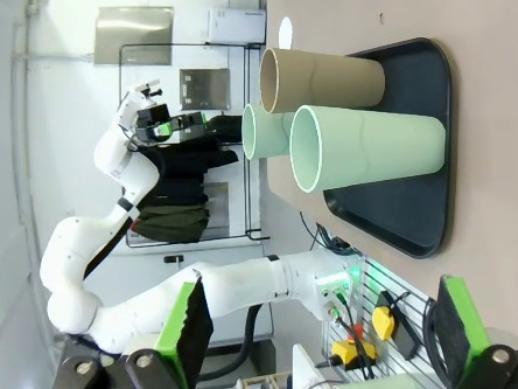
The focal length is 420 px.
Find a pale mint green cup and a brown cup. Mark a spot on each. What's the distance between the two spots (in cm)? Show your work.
Pale mint green cup: at (341, 146), depth ~ 39.2 cm
Brown cup: at (298, 78), depth ~ 50.8 cm
Gap across the image ~ 10.0 cm
Depth gap = 50.8 - 39.2 = 11.6 cm
Total distance = sqrt(gap across the image**2 + depth gap**2) = sqrt(10.0**2 + 11.6**2) = 15.3 cm
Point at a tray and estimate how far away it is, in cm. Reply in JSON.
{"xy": [404, 213], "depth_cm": 54.4}
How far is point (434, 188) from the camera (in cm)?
48.0
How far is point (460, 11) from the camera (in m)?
0.418
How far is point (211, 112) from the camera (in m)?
4.228
